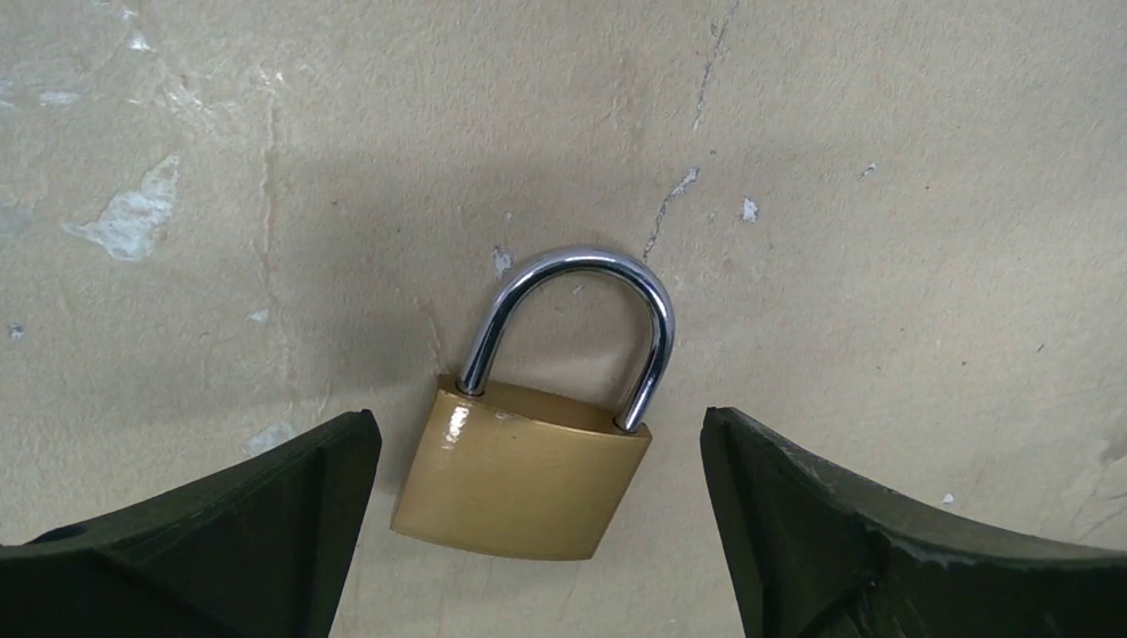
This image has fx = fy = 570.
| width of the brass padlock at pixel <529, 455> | 5.9cm. |
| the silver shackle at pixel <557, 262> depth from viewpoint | 15.5cm. |
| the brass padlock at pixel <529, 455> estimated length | 9.6cm. |
